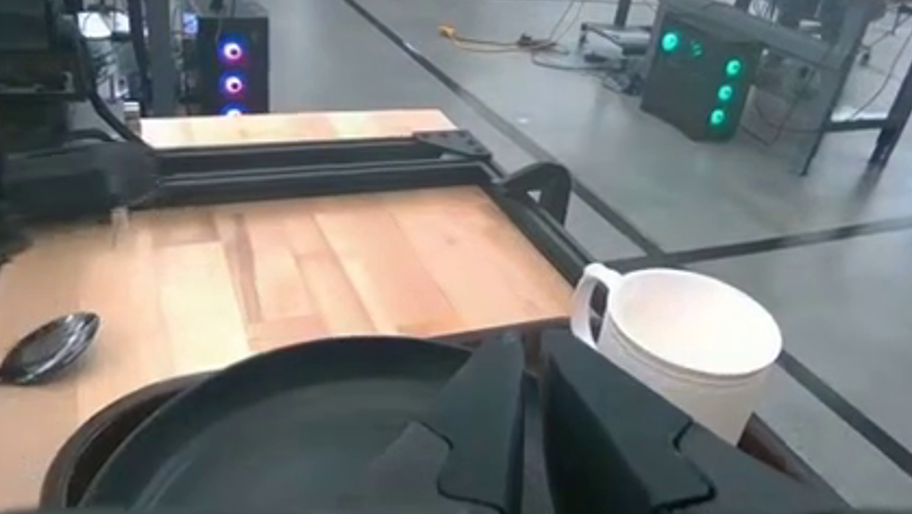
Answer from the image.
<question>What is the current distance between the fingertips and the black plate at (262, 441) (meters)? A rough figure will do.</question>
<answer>roughly 0.28 m</answer>
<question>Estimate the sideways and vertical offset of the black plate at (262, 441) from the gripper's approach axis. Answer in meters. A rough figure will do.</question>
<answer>left 0.12 m, then down 0.16 m</answer>
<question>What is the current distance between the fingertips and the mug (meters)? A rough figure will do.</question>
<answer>roughly 0.26 m</answer>
